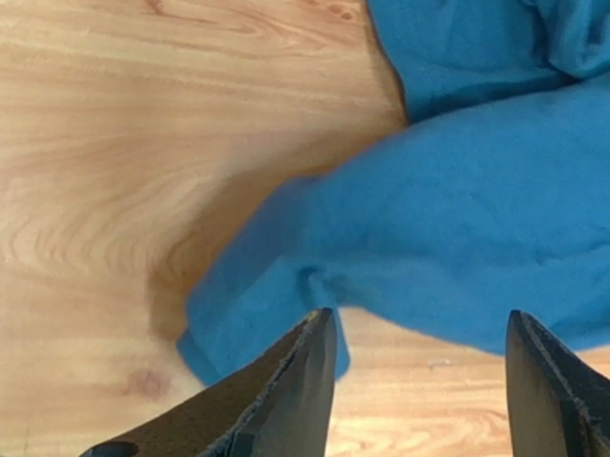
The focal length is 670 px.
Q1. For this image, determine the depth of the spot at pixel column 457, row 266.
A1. approximately 0.275 m

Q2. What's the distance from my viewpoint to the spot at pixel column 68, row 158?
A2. approximately 0.253 m

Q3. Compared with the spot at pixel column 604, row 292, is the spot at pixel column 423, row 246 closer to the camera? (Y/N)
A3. Y

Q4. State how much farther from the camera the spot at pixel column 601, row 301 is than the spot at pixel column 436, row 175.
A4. approximately 0.066 m

